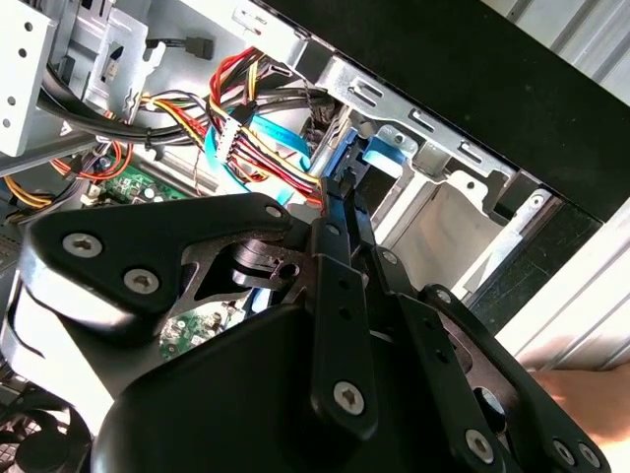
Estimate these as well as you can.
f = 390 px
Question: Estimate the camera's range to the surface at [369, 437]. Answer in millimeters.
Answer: approximately 61 mm

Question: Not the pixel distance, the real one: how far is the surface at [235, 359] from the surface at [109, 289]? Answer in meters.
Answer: approximately 0.025 m

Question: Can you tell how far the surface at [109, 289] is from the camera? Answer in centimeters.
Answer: approximately 6.5 cm

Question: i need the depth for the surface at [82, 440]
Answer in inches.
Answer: approximately 13.3 in

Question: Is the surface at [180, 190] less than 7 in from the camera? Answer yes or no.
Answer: no

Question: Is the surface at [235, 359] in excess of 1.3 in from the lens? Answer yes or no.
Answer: yes

